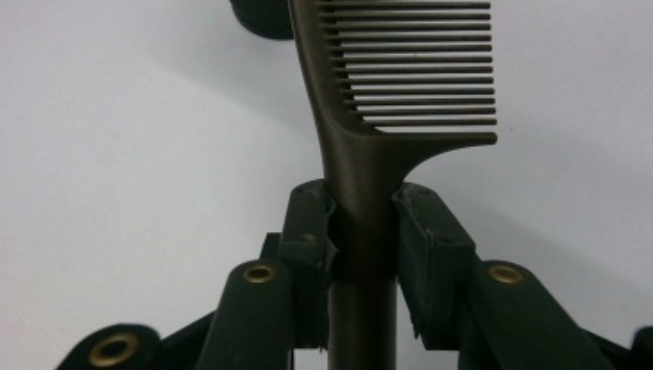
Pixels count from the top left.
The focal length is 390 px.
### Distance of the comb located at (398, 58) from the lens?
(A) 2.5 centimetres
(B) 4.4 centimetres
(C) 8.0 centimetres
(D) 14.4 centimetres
(C)

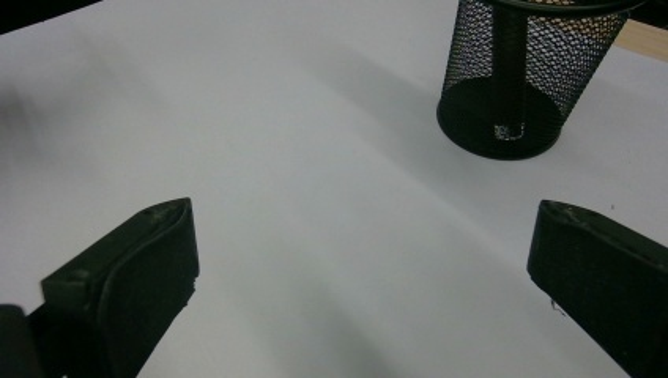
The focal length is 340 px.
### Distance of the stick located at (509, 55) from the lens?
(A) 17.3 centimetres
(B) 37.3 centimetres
(A)

